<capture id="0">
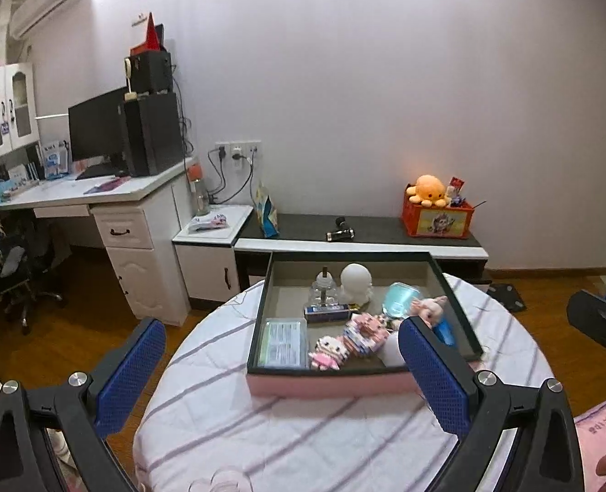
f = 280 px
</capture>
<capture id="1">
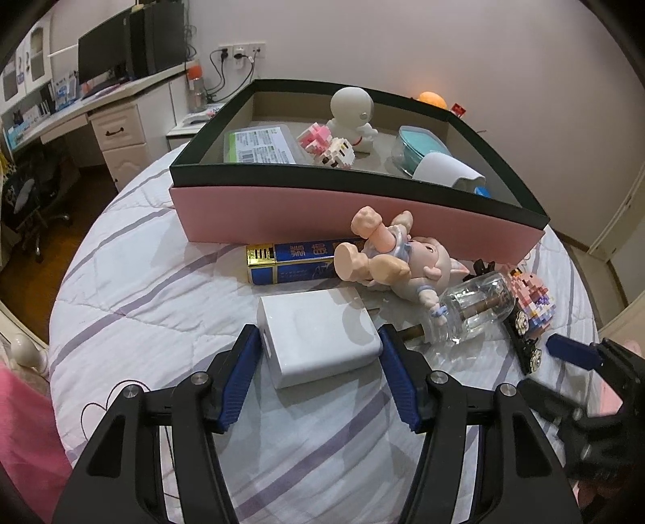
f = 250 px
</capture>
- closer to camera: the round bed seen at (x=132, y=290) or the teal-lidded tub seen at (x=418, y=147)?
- the round bed
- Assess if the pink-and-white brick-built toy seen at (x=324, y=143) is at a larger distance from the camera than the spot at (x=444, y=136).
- no
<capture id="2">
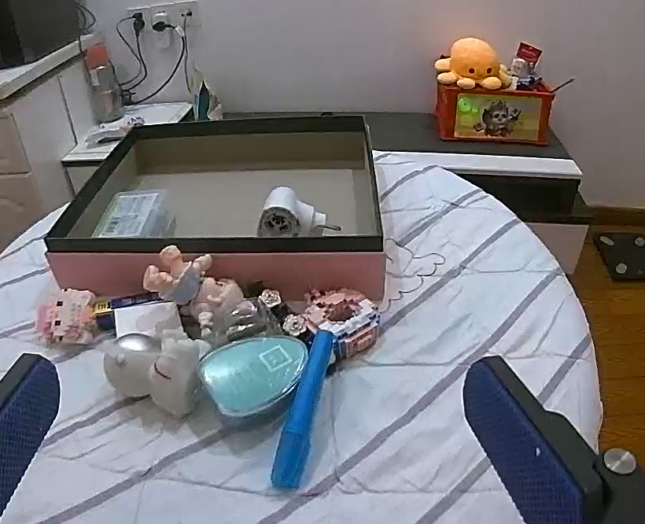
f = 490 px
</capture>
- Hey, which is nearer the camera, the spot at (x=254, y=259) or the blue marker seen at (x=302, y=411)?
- the blue marker seen at (x=302, y=411)
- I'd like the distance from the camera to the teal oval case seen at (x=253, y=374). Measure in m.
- 0.29 m
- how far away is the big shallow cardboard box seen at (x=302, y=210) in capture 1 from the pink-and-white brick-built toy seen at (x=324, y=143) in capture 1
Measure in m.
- 0.08 m
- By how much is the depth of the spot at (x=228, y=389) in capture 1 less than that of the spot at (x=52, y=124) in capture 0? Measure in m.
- 1.23 m
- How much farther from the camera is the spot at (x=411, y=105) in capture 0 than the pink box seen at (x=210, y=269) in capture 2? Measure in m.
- 0.81 m
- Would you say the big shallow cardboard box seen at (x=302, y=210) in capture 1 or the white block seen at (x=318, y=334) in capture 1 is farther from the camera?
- the big shallow cardboard box
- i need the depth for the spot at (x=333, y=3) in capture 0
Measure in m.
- 0.95 m
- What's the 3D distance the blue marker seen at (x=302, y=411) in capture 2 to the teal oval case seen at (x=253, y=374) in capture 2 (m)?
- 0.04 m
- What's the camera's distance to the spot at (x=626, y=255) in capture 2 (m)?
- 1.47 m
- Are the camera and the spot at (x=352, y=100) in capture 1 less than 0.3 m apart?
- yes
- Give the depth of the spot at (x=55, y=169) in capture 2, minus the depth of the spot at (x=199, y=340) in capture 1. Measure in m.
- 1.12 m
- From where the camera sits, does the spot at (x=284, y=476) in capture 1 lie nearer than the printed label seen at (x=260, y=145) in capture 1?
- yes
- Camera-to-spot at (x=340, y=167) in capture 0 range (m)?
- 1.36 m
